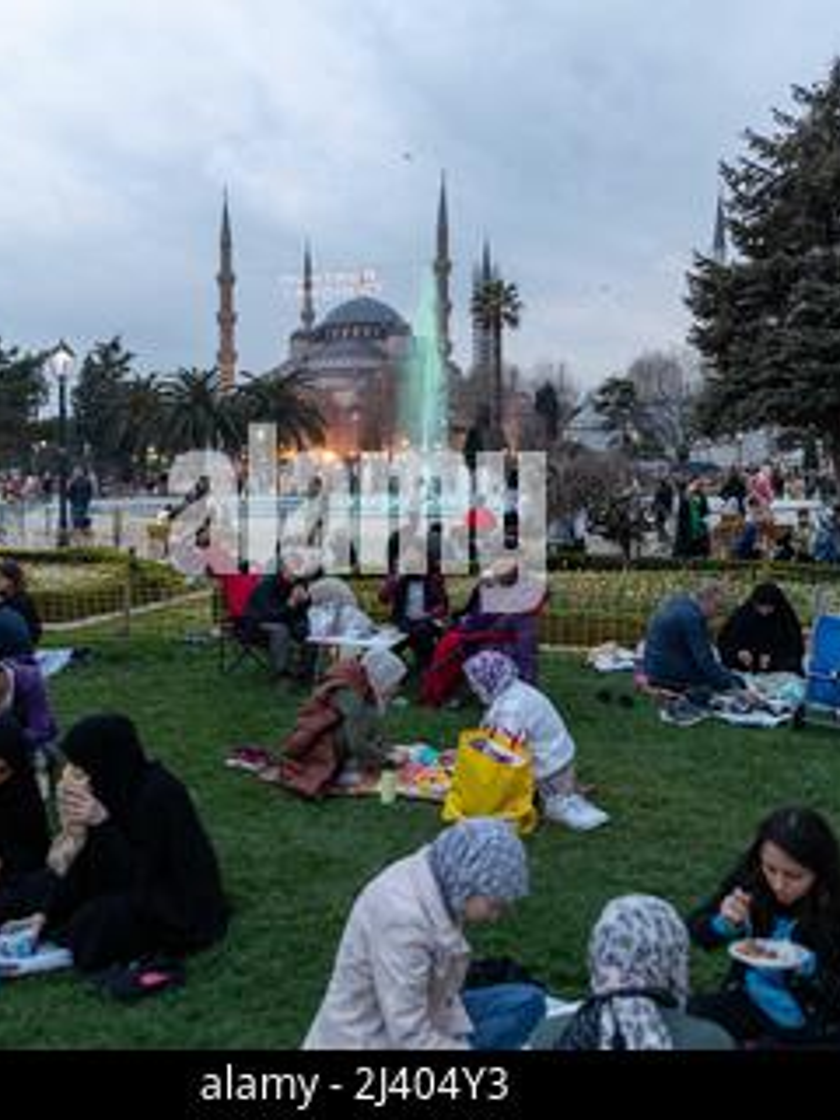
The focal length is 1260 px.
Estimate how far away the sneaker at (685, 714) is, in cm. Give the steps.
Opposite edges: (658, 706), (707, 715)
True span parallel to the image plane ~ 36.8 cm
Apparent span = sqrt((707 - 658)**2 + (715 - 706)**2) = 50 px
Distance = focal length * true span / apparent span = 1260 * 36.8 / 50 = 927.4 cm
